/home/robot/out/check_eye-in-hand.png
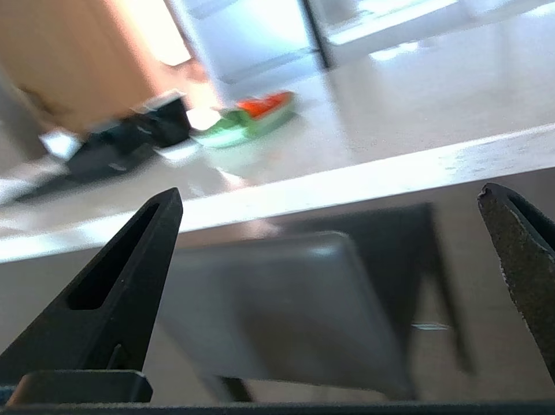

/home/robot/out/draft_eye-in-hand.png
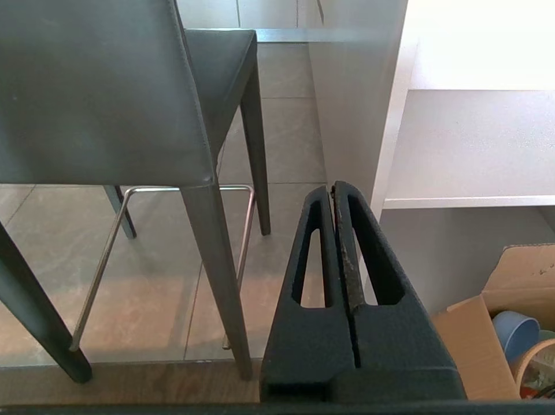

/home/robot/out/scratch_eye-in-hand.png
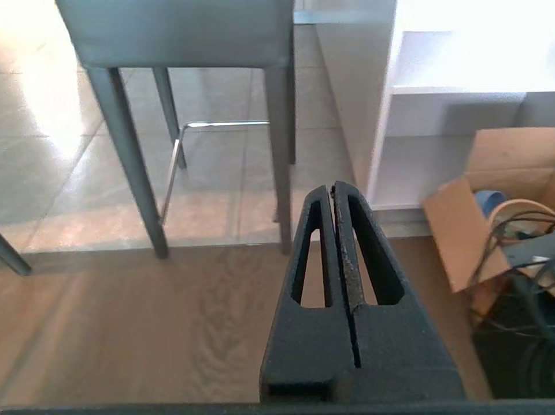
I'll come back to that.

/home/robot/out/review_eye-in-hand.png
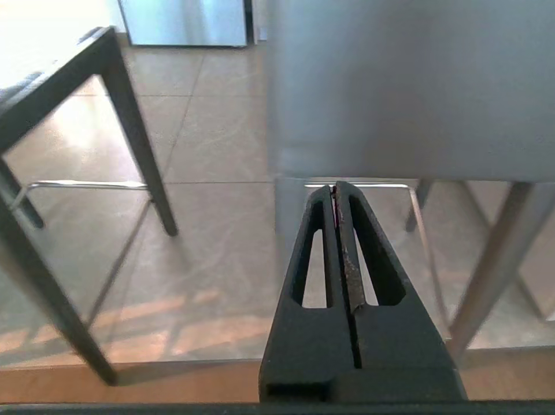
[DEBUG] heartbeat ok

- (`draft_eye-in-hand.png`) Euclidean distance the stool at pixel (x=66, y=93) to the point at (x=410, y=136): 20 in
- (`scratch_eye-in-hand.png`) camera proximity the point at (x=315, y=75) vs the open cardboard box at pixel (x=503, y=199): the open cardboard box at pixel (x=503, y=199)
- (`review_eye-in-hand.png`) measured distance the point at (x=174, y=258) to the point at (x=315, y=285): 16 in
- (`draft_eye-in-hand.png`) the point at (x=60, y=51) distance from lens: 14 in
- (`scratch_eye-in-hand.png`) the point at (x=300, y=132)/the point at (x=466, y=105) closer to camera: the point at (x=466, y=105)
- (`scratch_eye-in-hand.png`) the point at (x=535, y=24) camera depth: 40 in
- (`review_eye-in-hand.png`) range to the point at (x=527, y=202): 19 in
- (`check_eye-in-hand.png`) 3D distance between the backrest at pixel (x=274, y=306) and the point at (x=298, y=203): 6 in
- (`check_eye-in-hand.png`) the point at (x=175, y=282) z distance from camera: 21 in
